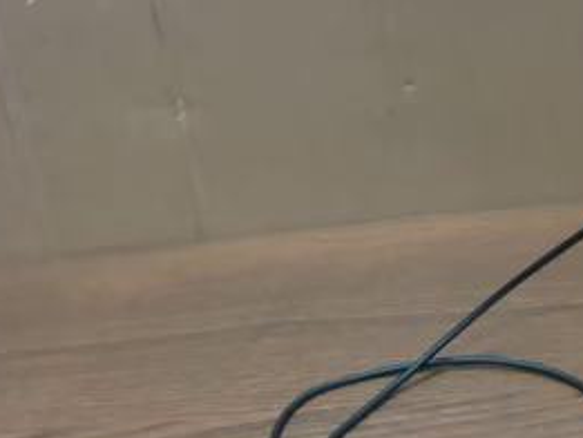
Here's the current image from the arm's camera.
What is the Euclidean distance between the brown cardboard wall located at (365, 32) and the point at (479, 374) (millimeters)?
297
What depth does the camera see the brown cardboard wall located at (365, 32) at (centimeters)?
58.2
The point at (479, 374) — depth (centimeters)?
41.2
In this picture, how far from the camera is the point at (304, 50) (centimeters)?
59.3
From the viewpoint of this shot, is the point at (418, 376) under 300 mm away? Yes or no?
No
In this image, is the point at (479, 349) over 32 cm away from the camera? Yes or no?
Yes
